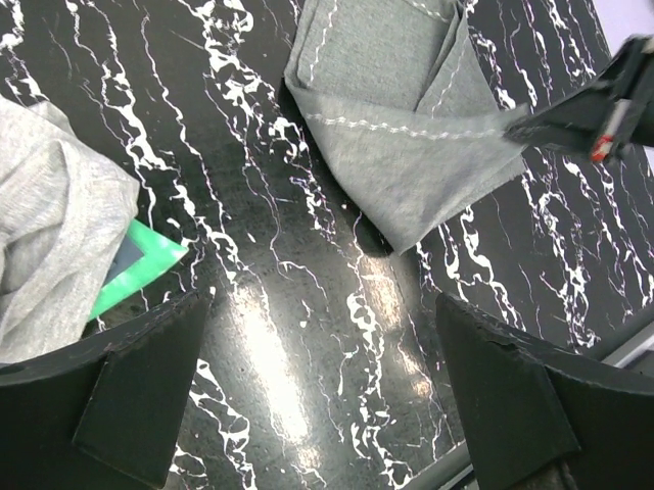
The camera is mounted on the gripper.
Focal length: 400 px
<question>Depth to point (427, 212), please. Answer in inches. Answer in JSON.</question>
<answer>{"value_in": 16.1}</answer>
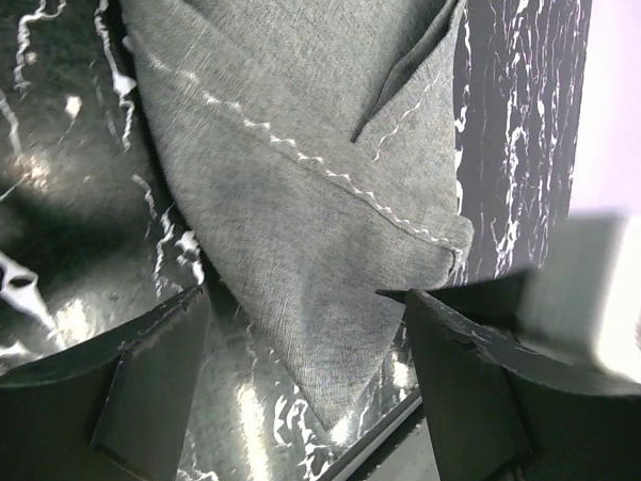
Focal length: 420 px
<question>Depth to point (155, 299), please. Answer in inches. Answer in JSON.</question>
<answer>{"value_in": 7.2}</answer>
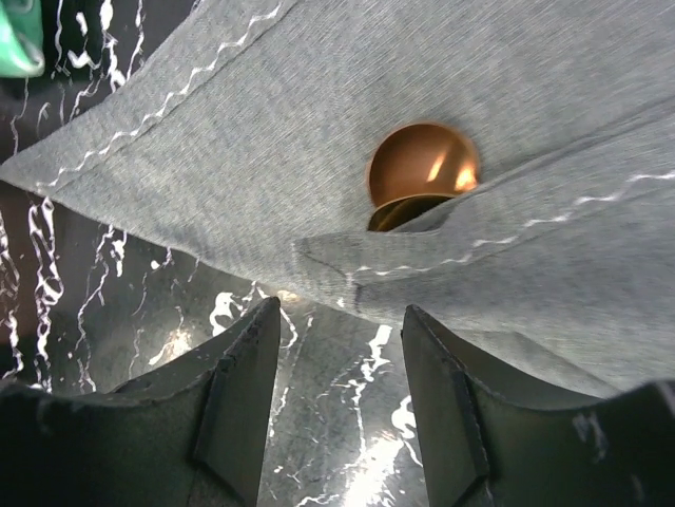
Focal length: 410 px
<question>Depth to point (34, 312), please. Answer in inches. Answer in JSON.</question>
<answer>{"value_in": 13.0}</answer>
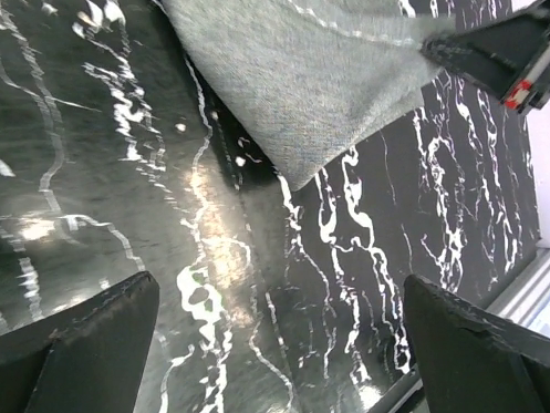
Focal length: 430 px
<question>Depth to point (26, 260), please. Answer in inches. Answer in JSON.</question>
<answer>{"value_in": 8.8}</answer>
